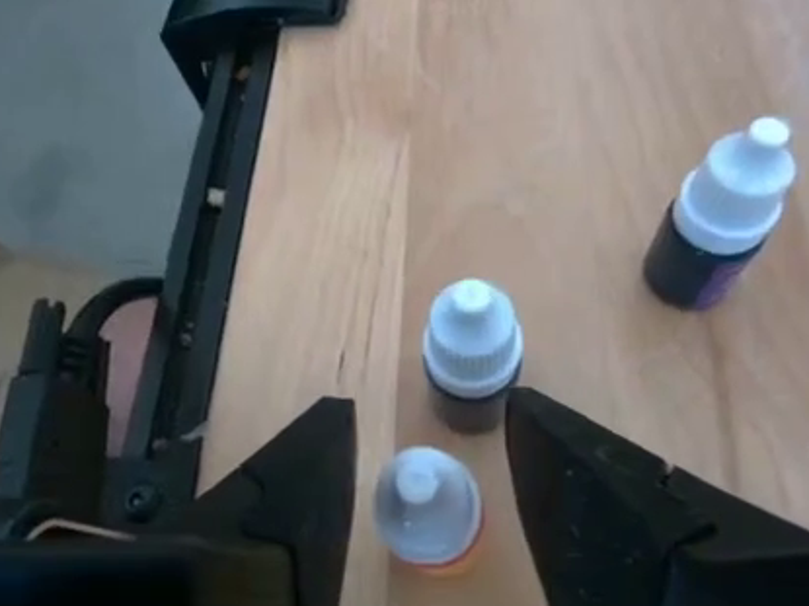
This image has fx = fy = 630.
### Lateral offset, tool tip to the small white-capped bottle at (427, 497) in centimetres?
Left 0.2cm

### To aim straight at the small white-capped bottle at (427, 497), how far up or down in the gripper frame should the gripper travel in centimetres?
Down 0.3cm

